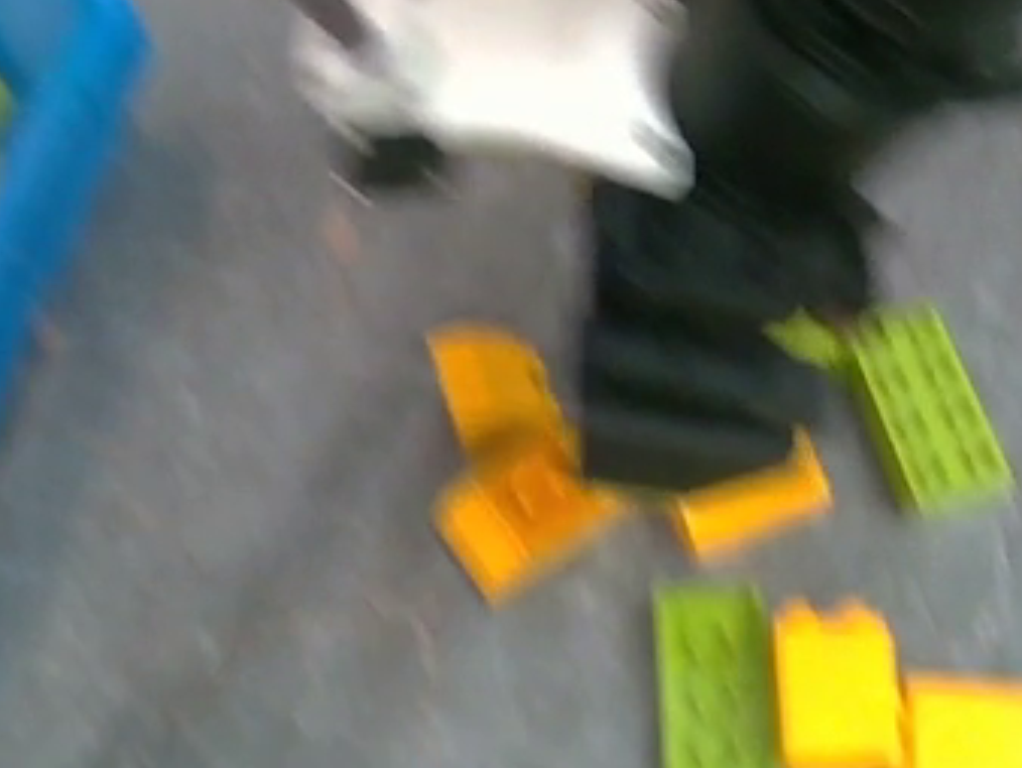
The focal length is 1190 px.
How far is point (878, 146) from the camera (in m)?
0.235
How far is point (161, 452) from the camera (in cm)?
41.3
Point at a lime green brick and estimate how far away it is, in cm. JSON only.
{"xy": [929, 427], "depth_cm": 37.4}
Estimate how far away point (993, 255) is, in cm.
42.4
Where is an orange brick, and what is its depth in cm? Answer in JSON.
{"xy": [978, 736], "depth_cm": 33.5}
